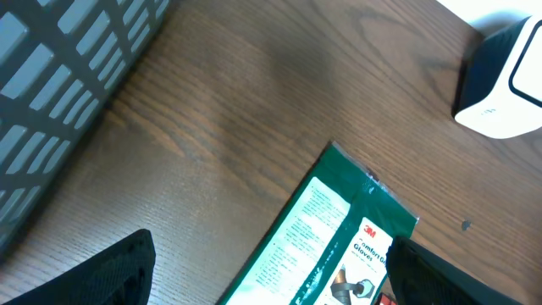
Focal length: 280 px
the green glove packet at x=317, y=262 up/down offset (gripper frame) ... down 142 mm
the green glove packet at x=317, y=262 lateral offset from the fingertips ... right 43 mm
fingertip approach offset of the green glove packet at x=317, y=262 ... 124 mm
